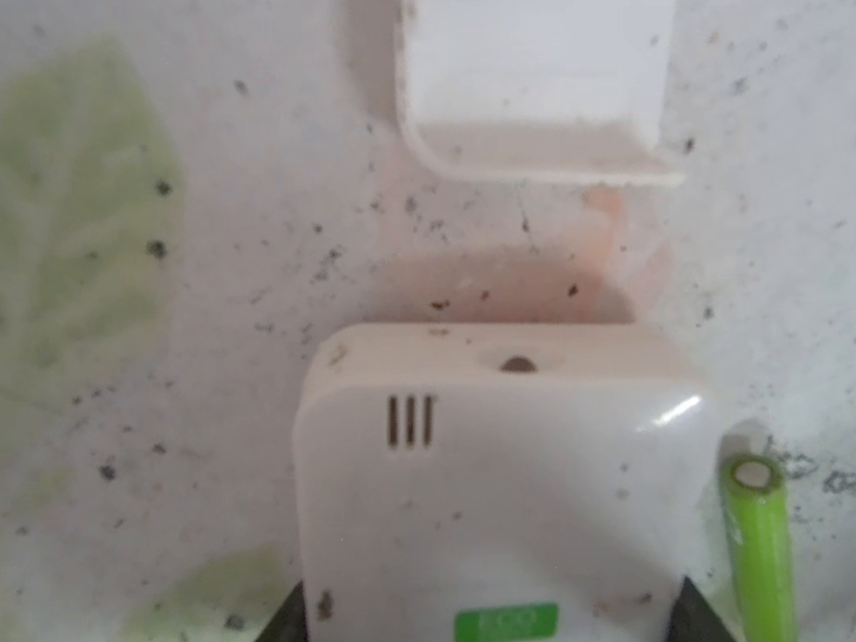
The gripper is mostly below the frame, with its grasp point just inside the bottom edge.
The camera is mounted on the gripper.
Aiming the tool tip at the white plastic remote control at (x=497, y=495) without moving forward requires 1 millimetre to the right and 36 millimetres up.
